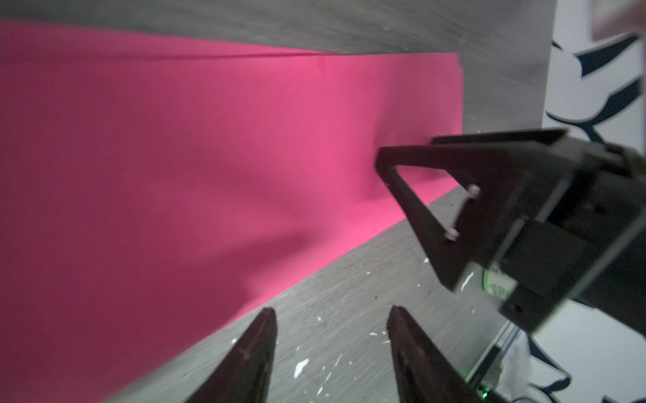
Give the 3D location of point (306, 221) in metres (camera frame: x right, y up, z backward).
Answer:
(-0.012, -0.014, -0.123)

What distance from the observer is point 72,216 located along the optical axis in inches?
2.73

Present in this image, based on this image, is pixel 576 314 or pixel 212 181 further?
pixel 576 314

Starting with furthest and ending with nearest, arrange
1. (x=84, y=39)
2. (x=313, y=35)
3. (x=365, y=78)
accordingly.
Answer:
(x=365, y=78) > (x=313, y=35) > (x=84, y=39)

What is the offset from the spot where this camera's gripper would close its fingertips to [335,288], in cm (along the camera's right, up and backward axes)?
(0.5, -0.6, -4.8)

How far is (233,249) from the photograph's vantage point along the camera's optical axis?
0.331 feet

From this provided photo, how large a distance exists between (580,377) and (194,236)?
2.649 feet

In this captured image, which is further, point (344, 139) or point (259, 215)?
point (344, 139)

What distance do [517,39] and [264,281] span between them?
0.397m

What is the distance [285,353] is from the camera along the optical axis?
126mm

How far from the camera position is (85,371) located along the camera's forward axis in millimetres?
76

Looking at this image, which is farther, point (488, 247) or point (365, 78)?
point (365, 78)

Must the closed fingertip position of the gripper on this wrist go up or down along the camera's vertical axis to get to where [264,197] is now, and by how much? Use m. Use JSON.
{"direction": "up", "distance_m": 0.049}

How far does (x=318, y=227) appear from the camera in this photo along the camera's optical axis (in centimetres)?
12.8

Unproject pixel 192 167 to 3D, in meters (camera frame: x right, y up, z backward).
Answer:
(-0.053, 0.010, -0.087)

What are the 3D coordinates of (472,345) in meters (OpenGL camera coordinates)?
(0.207, -0.204, -0.325)

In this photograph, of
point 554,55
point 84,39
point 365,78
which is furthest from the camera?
point 554,55

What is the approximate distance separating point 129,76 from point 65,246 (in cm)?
5.4

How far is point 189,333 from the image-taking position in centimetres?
9.4

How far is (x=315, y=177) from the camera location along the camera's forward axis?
0.399ft

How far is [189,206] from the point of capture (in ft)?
0.290

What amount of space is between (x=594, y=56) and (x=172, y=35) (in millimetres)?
669

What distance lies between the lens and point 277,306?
0.119 metres

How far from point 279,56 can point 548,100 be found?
0.623m

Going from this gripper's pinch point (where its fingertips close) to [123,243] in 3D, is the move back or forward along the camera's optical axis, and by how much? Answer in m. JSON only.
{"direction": "back", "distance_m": 0.018}

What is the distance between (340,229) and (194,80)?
0.326 ft

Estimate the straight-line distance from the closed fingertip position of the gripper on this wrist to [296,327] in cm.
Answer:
4.3
